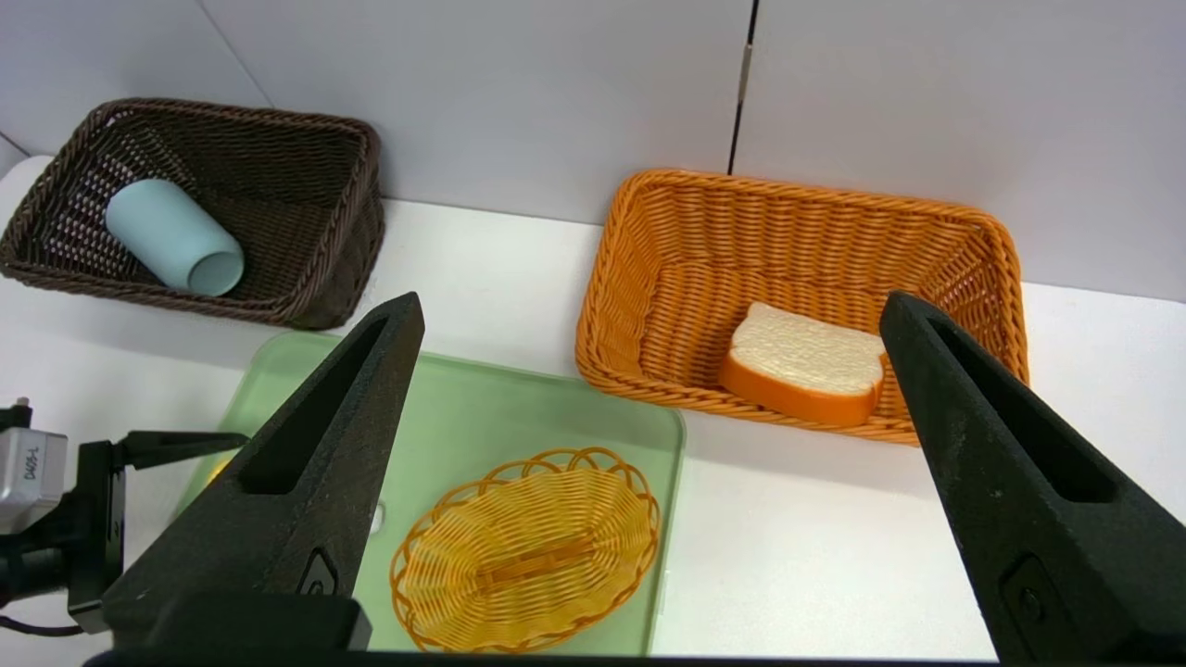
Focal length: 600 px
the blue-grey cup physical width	6.9 cm
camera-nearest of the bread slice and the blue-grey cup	the bread slice
